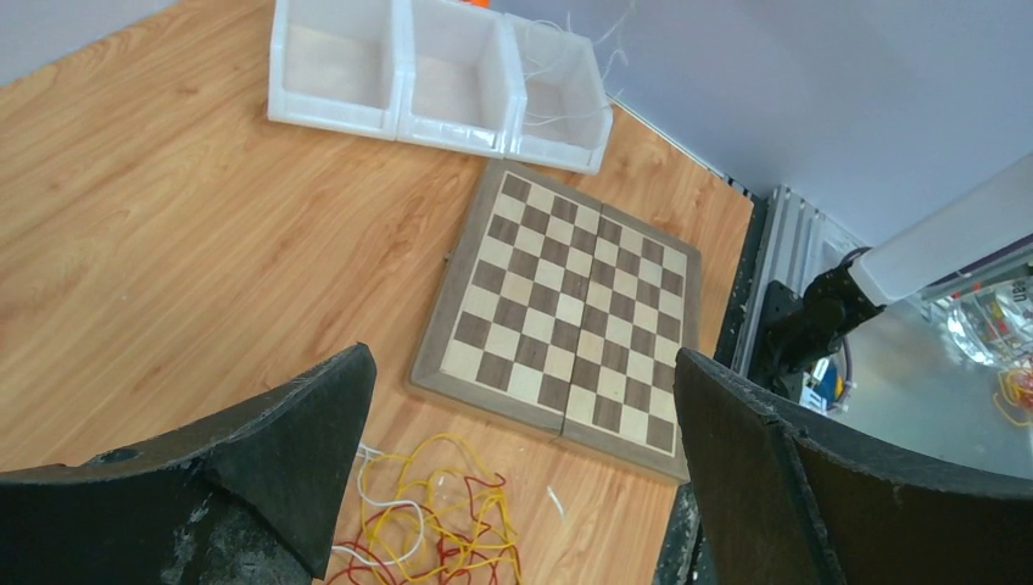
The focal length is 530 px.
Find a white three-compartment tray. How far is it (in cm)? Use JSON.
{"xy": [442, 73], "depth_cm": 65.0}
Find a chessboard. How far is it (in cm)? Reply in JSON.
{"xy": [564, 317], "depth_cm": 53.0}
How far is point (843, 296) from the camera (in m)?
0.552
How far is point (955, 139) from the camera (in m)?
0.695
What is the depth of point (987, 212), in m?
0.440
